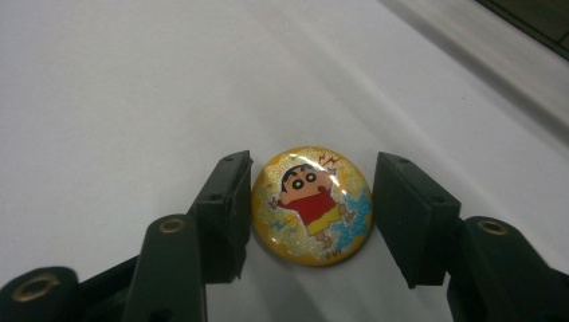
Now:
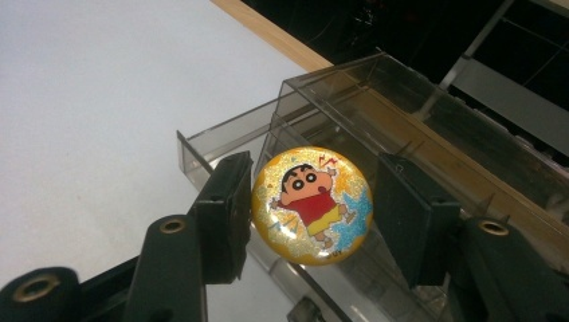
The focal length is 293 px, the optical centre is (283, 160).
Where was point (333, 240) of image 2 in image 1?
moved
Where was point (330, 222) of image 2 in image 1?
moved
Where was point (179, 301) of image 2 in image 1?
on the gripper
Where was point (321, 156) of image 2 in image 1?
moved
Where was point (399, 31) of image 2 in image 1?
out of view
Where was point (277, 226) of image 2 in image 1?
moved
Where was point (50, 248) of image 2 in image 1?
[205, 32]
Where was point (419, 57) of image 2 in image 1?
out of view
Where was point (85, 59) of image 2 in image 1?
out of view
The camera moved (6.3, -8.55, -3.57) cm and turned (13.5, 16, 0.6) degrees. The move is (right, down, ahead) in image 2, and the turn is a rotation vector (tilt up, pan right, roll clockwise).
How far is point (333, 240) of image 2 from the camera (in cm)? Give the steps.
Match in image 1: it moved, so can't triangulate
Depth by eye ≈ 8.2 cm
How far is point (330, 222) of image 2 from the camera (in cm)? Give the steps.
Match in image 1: it moved, so can't triangulate
Depth by eye ≈ 8.4 cm
